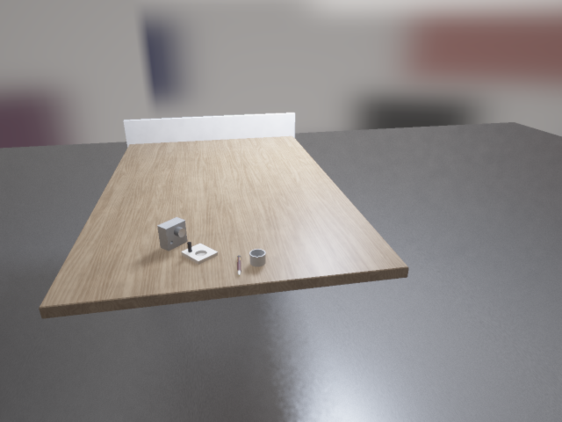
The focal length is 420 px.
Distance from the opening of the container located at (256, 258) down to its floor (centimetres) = 2.3 cm
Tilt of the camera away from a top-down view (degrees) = 66°
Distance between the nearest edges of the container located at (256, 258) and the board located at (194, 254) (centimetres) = 8.8 cm
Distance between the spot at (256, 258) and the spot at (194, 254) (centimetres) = 16.0 cm
